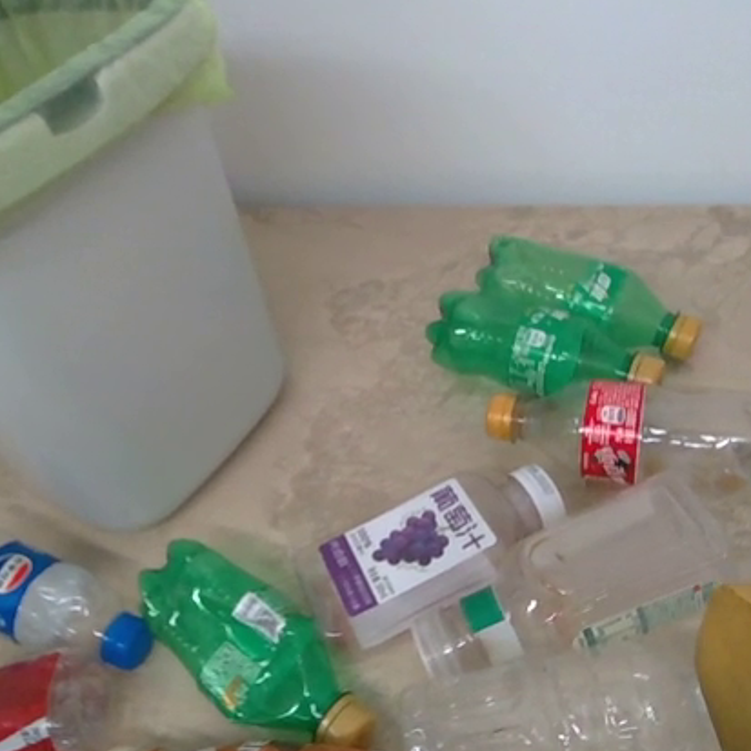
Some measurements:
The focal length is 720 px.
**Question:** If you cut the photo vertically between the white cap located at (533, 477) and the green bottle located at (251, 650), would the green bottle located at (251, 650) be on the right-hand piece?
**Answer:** no

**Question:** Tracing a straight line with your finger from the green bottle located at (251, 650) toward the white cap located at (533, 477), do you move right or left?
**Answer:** right

